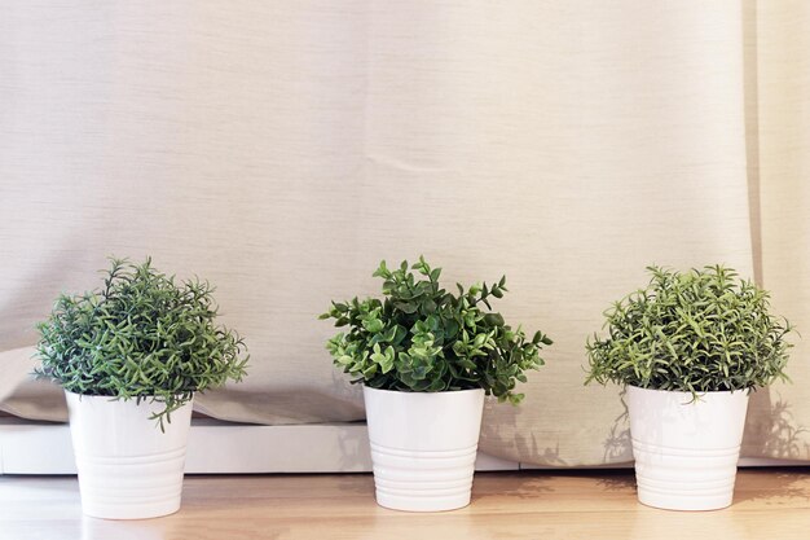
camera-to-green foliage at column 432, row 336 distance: 4 feet
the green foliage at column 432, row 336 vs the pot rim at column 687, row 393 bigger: the green foliage
